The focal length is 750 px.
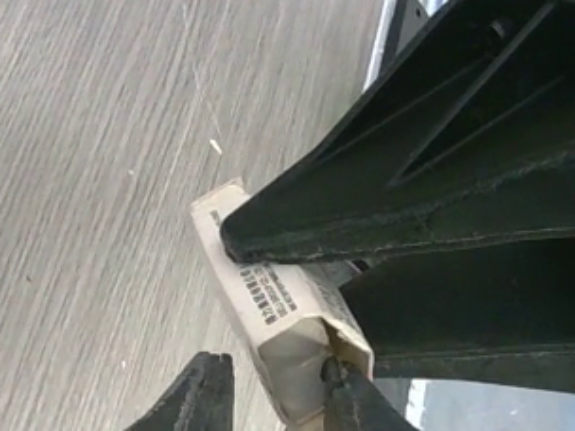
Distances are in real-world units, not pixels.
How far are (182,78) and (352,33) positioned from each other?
0.157 metres

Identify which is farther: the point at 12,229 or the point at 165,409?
the point at 12,229

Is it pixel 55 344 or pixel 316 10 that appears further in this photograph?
pixel 316 10

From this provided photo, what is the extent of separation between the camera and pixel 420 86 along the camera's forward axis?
0.535 feet

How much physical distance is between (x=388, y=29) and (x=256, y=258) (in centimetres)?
36.8

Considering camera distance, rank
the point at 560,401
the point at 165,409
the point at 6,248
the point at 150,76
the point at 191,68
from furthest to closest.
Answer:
the point at 560,401 → the point at 191,68 → the point at 150,76 → the point at 6,248 → the point at 165,409

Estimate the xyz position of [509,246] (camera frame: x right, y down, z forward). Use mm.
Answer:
(51, 7, 169)

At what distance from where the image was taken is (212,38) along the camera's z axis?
0.353 metres

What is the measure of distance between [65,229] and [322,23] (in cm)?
21.8

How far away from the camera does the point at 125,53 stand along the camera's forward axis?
0.308m

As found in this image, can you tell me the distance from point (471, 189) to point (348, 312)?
3.9 cm

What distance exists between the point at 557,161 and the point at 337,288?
6.6 cm

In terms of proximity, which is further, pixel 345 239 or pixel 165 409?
pixel 345 239

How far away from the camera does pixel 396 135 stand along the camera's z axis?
157 millimetres

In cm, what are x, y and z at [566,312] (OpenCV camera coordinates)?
(5.7, 2.0, 14.9)

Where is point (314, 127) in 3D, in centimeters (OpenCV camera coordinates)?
(1.5, -4.7, 41.0)

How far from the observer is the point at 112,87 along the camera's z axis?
0.985ft

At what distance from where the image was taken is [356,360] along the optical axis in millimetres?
142

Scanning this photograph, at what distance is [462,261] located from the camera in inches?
6.68

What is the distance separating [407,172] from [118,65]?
19.2 centimetres

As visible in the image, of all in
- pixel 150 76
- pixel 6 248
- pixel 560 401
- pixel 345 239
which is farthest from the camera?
pixel 560 401

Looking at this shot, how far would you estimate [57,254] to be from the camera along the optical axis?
0.882 ft

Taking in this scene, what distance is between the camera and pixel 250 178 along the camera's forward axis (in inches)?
14.22
